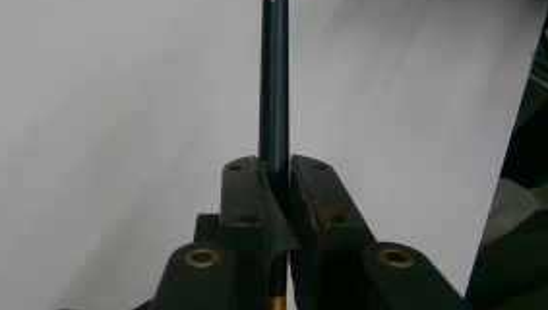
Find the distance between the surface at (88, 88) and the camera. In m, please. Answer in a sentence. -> The camera sees the surface at (88, 88) at a depth of 0.196 m.
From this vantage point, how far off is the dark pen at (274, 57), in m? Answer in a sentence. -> From where the picture was taken, the dark pen at (274, 57) is about 0.094 m away.
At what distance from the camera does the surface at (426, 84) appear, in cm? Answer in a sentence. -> The camera is separated from the surface at (426, 84) by 25.1 cm.
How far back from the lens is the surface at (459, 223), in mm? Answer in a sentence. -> The z-distance from the camera to the surface at (459, 223) is 222 mm.
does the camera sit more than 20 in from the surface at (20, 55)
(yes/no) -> no
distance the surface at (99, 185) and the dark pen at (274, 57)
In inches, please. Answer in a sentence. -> The direct distance between the surface at (99, 185) and the dark pen at (274, 57) works out to 4.8 in.
